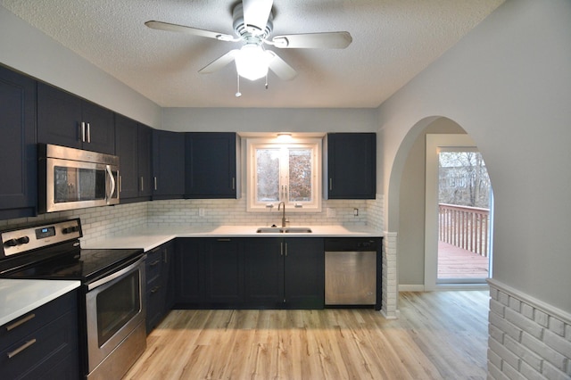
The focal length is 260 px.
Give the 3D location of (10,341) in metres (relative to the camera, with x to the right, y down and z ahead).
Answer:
(-1.27, 0.70, 1.18)

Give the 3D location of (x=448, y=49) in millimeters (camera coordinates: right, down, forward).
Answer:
(1181, -1019, 1852)

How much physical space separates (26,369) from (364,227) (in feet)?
10.5

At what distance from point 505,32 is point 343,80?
1.26 m

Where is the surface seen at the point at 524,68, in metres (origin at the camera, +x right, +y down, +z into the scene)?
(1.18, -0.60, 1.26)

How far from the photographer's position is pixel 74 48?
6.21ft

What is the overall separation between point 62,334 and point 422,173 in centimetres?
387

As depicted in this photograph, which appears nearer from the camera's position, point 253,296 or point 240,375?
point 240,375

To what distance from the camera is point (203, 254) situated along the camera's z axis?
296 cm

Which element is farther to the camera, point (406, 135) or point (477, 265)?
point (477, 265)

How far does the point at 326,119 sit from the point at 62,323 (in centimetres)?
312

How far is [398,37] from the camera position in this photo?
172 centimetres

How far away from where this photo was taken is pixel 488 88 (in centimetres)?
148

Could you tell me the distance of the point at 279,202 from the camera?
361cm

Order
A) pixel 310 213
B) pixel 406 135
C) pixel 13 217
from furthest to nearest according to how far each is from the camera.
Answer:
pixel 310 213 → pixel 406 135 → pixel 13 217

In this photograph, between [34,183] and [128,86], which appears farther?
[128,86]

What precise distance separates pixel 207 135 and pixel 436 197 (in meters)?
3.13

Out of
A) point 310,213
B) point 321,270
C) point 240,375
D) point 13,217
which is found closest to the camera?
point 13,217

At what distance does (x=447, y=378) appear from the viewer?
6.39 feet

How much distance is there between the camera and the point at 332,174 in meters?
3.24

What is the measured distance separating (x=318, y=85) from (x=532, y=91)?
5.54 feet

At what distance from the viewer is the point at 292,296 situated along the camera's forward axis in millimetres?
2979

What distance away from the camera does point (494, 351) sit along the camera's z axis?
4.74ft
